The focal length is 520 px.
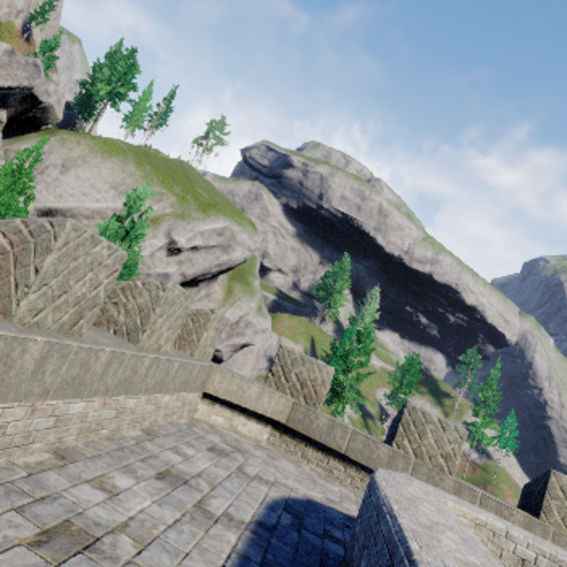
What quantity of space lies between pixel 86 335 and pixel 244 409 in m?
6.50

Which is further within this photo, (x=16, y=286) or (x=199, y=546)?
(x=199, y=546)

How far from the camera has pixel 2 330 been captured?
149 inches

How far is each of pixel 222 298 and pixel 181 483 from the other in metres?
53.9

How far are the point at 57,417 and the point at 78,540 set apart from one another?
1.45 m

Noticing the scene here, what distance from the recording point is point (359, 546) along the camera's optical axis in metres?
5.41

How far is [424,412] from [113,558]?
9184 millimetres

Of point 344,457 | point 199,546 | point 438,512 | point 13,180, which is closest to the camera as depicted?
point 199,546

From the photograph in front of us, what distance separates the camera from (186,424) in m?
9.85

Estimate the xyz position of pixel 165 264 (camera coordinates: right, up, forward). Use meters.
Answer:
(-10.37, 1.93, 44.72)

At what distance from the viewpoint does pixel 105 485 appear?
17.2 feet

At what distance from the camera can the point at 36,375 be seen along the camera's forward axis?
4.40 m

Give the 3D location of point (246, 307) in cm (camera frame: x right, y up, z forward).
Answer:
(-454, -234, 6134)

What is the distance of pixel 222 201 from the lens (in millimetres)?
57041

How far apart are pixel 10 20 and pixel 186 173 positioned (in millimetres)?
32055

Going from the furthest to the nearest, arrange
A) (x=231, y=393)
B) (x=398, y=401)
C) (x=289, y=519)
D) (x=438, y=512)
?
(x=398, y=401) > (x=231, y=393) > (x=289, y=519) > (x=438, y=512)

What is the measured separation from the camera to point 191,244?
151ft

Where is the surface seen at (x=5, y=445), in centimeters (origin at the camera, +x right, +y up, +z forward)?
(-232, -130, 446)

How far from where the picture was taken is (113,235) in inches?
460

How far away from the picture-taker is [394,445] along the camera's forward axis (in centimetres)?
1206

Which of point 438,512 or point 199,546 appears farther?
point 438,512

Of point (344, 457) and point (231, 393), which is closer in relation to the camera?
point (231, 393)

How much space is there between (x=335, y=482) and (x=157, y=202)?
38599mm
